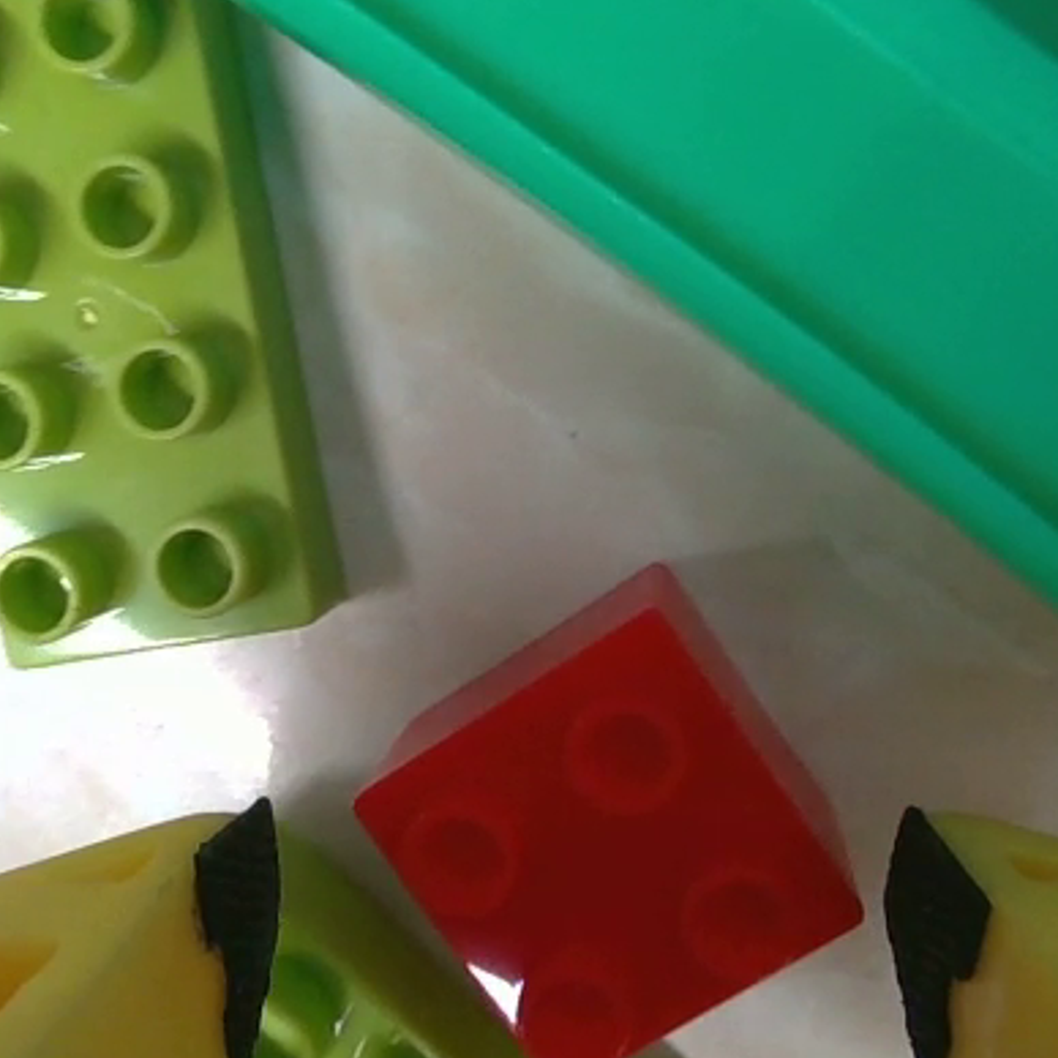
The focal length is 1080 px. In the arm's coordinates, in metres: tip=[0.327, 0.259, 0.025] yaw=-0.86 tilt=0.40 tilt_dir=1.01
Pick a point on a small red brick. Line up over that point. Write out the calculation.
Small red brick: pixel (614, 819)
Going straight down, the gripper lands at: (580, 866)
Offset right in the picture ~ 0.004 m
Offset up in the picture ~ 0.007 m
Picture right, in the arm's axes = (cos(yaw), sin(yaw)) = (cos(-0.86), sin(-0.86)) = (0.652, -0.758)
Picture up, in the arm's axes = (-sin(yaw), cos(yaw)) = (0.758, 0.652)
Move = offset right * picture right + offset up * picture up = 0.004 * (0.652, -0.758) + 0.007 * (0.758, 0.652) = (0.008, 0.002) m
Target = tip + move = (0.327, 0.259) + (0.008, 0.002) = (0.335, 0.261) m
Length of the move = sqrt(0.008**2 + 0.002**2) = 0.008 m
Already lined up (within 0.02 m)? 0.008 < 0.02, so yes
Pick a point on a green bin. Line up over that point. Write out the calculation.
Green bin: pixel (846, 124)
Going straight down, the gripper lands at: (580, 866)
Offset right in the picture ~ 0.019 m
Offset up in the picture ~ 0.056 m
Picture right, in the arm's axes = (cos(yaw), sin(yaw)) = (cos(-0.86), sin(-0.86)) = (0.652, -0.758)
Picture up, in the arm's axes = (-sin(yaw), cos(yaw)) = (0.758, 0.652)
Move = offset right * picture right + offset up * picture up = 0.019 * (0.652, -0.758) + 0.056 * (0.758, 0.652) = (0.055, 0.022) m
Target = tip + move = (0.327, 0.259) + (0.055, 0.022) = (0.382, 0.281) m
Length of the move = sqrt(0.055**2 + 0.022**2) = 0.059 m
Already lined up (within 0.02 m)? 0.059 >= 0.02, so no
